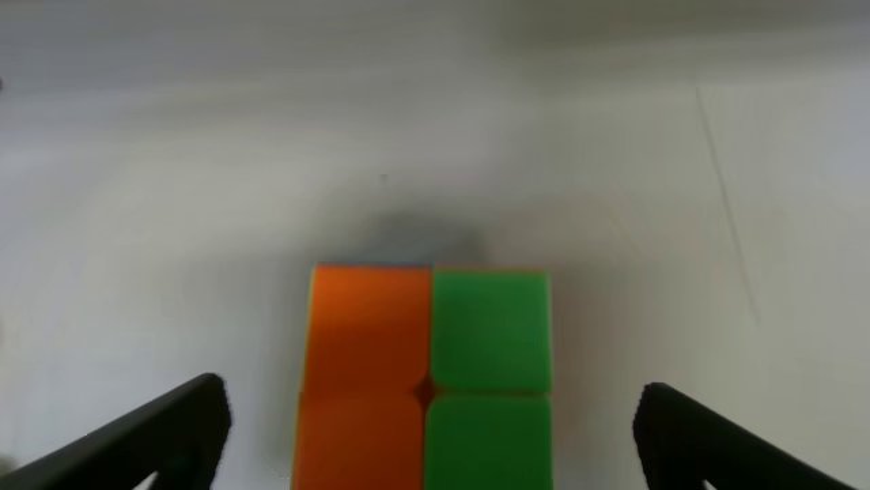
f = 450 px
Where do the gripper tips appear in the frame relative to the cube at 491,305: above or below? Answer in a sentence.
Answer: The gripper tips appear below the cube at 491,305 in the frame.
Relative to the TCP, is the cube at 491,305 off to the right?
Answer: Yes
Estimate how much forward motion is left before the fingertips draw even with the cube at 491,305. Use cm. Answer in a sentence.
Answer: The remaining forward travel before the fingers are even with the cube at 491,305 is 2.5 centimeters.
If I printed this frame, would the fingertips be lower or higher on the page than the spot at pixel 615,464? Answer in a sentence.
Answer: The fingertips are higher in the frame.
